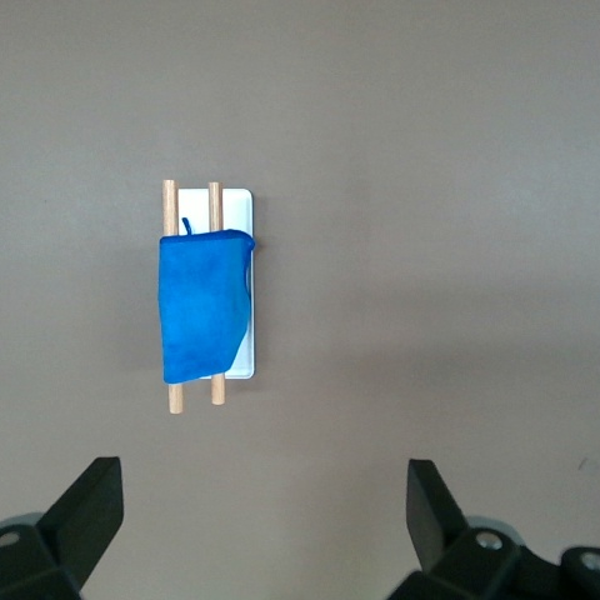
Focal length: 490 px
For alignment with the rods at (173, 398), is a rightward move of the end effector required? no
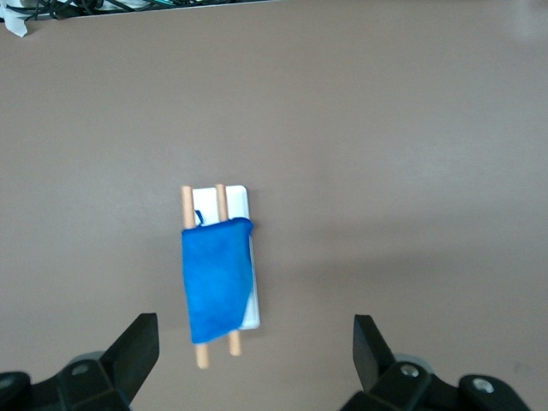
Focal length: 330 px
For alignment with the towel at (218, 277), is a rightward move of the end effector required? no
